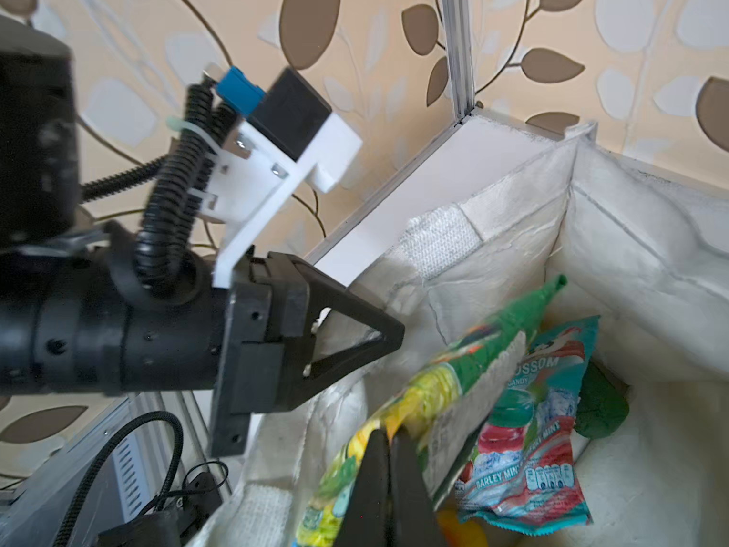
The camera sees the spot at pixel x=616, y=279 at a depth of 18 centimeters.
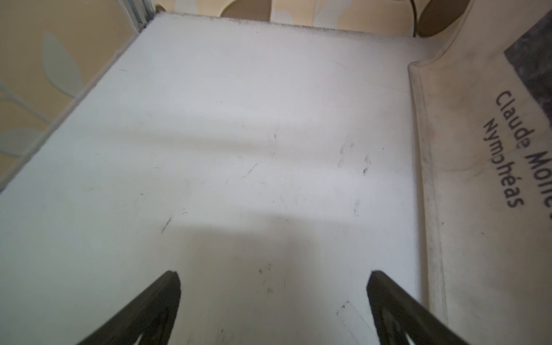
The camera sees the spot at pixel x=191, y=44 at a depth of 29 centimeters.
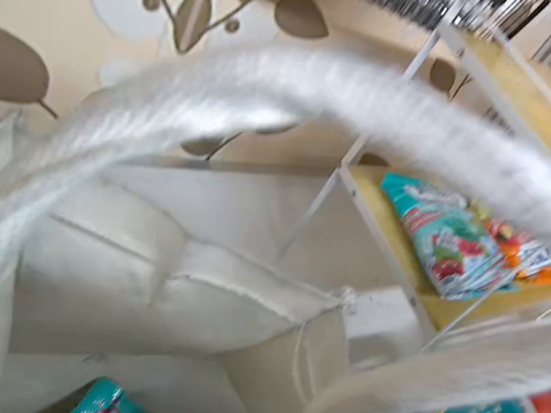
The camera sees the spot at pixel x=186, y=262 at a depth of 20 centimeters.
